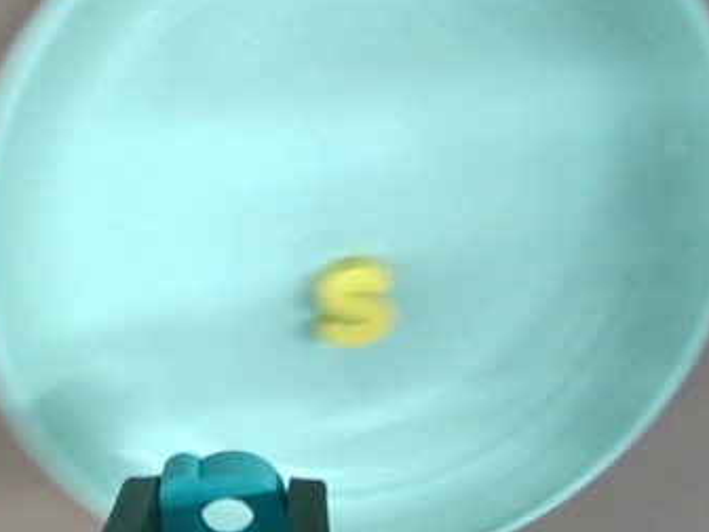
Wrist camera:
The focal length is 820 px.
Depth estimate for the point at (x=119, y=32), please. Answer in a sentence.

Its depth is about 183 mm.

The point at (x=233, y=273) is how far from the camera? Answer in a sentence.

It's about 222 mm away.

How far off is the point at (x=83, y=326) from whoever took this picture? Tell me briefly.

Roughly 213 mm from the viewpoint.

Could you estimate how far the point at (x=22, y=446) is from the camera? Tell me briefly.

Roughly 236 mm.

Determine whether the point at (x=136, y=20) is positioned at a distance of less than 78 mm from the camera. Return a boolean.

false

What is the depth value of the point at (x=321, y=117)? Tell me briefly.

210 mm from the camera.

